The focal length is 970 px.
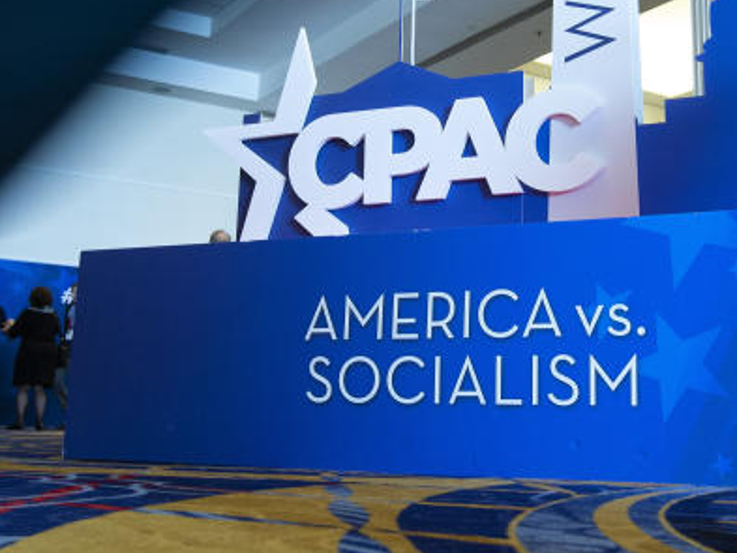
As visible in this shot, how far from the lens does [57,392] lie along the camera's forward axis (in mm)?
9456

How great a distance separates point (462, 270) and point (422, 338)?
21cm

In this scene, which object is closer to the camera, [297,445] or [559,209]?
[297,445]

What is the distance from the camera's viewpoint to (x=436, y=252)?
106 inches

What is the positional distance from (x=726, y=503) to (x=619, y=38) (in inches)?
113

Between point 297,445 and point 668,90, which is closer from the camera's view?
point 297,445

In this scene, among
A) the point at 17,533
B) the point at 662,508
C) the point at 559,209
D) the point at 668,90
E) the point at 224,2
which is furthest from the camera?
the point at 668,90

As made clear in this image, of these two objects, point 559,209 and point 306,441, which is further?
point 559,209

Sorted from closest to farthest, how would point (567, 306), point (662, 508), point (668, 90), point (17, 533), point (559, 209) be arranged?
point (17, 533), point (662, 508), point (567, 306), point (559, 209), point (668, 90)

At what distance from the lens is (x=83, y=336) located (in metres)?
3.09

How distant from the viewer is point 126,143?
11952 mm

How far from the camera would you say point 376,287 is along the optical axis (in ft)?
8.97

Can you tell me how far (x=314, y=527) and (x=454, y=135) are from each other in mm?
2690

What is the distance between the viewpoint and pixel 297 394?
2.76 m

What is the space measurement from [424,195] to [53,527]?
2745mm

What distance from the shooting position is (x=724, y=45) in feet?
11.5

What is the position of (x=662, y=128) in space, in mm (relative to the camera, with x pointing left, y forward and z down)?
(-1089, 3466, -548)

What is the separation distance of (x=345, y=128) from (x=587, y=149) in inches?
39.1

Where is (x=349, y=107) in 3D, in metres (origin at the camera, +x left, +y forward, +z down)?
(0.08, 4.24, -0.75)

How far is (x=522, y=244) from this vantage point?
2.58m

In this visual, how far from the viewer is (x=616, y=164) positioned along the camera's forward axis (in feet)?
12.0

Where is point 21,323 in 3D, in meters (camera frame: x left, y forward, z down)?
(2.89, 8.43, 0.37)

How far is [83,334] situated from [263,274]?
642 millimetres
